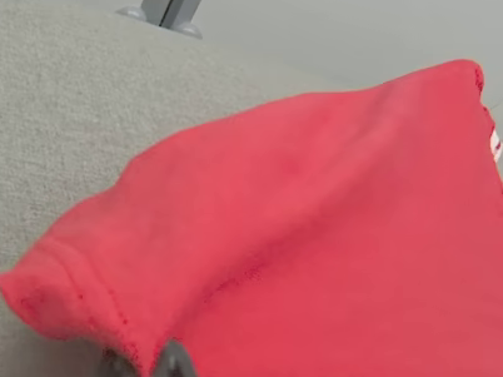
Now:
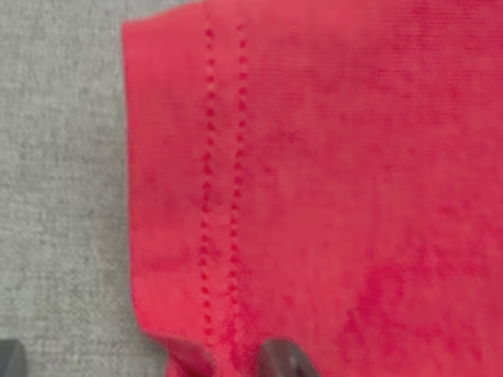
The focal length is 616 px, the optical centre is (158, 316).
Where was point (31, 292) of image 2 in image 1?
out of view
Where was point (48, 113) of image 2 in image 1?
out of view
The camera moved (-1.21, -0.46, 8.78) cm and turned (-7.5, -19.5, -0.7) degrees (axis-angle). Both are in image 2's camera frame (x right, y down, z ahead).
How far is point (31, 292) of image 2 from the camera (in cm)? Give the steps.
In image 1: out of view, so can't triangulate
Estimated depth ≈ 11.0 cm
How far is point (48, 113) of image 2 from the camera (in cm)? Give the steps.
In image 1: out of view, so can't triangulate
Estimated depth ≈ 12.7 cm
